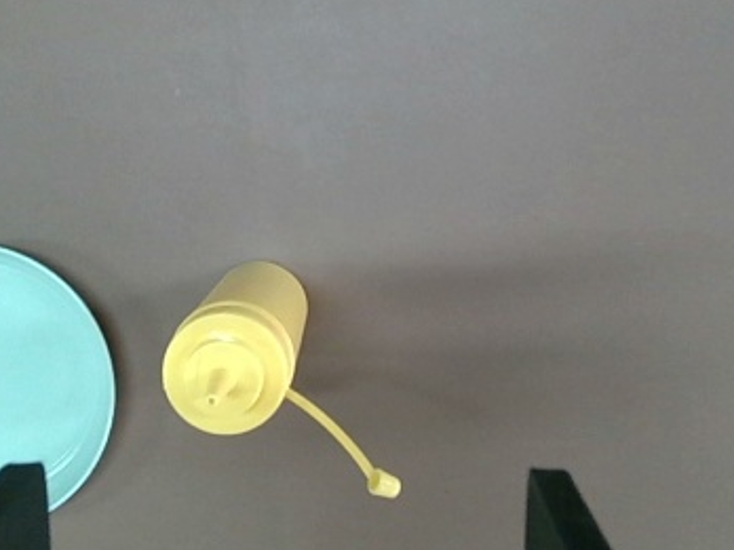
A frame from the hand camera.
1. The point at 138,321 to the point at 283,60, how far (m)? No need to be exact. Tell me briefly.
Best guess: 0.20 meters.
2. Tell me the distance from the camera to the point at 66,194. (Unit: m) No need to be exact. Tell me briefly.
Around 0.55 meters.
3. Work out how far the point at 300,285 is from the camera's viewpoint. (Unit: m) No need to be exact. Tell me briefly.
The camera is 0.56 meters from the point at 300,285.
4. what is distance between the point at 334,483 and the point at 551,11
(Unit: m) No need to be exact. Tell me briefly.
Close to 0.35 meters.
5. Quick check: how far is the point at 283,79 from the point at 66,194 (m)? No need to be exact. Tell me briefly.
Close to 0.17 meters.
6. How far does the point at 551,11 lie from the point of view of this shot (m)? No need to be exact. Tell me briefly.
Roughly 0.53 meters from the viewpoint.
7. From where this photo was taken, how far away is the point at 283,60 (m)? No need to be exact. Tell me briefly.
It's roughly 0.54 meters from the lens.
8. What's the camera's distance to the point at 138,321 (m)? No need to be exact. Tell me briefly.
Its depth is about 0.56 meters.
